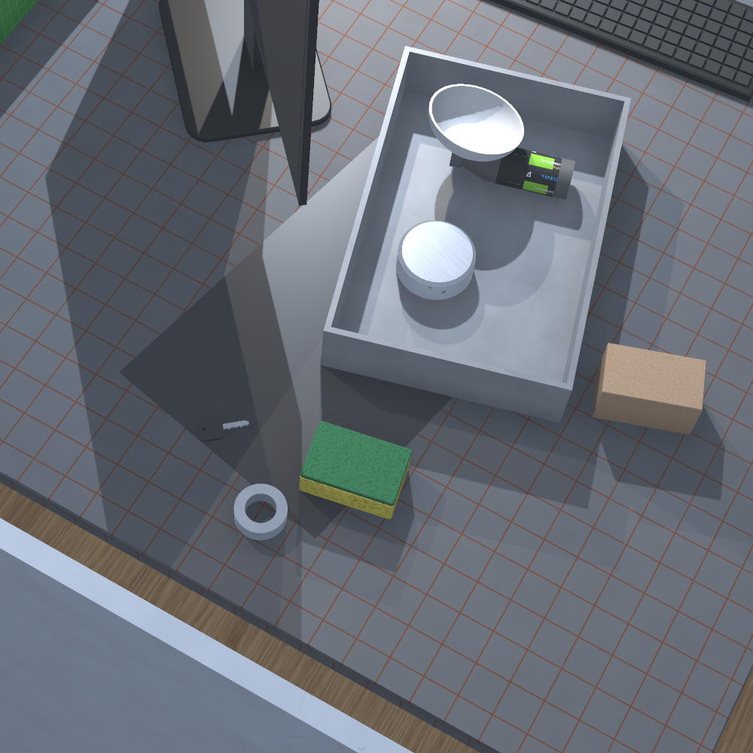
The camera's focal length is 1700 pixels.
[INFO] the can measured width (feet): 0.3
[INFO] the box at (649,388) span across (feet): 0.4
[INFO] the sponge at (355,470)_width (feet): 0.3
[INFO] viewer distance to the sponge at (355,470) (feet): 5.6
